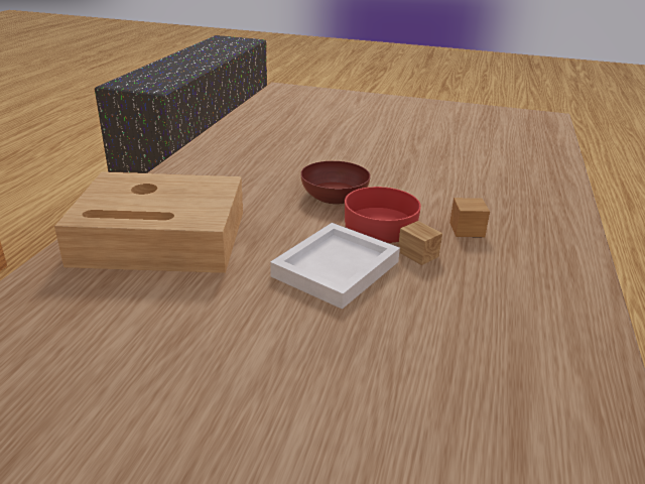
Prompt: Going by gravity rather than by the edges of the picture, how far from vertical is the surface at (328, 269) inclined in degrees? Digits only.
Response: 90

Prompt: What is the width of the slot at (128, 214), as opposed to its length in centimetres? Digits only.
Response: 1.7

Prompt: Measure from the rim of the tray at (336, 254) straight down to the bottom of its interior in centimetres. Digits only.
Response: 0.8

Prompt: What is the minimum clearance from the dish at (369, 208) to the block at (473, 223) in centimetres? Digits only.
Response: 3.9

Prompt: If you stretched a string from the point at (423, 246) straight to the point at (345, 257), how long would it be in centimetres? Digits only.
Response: 8.0

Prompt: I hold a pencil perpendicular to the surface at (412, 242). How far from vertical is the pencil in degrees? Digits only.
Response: 89

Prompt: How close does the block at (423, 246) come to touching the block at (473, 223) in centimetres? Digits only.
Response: 4.8

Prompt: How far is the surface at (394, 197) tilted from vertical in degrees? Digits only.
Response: 3

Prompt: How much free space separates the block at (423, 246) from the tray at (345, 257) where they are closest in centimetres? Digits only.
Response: 1.4

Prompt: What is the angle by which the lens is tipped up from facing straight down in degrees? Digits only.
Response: 60

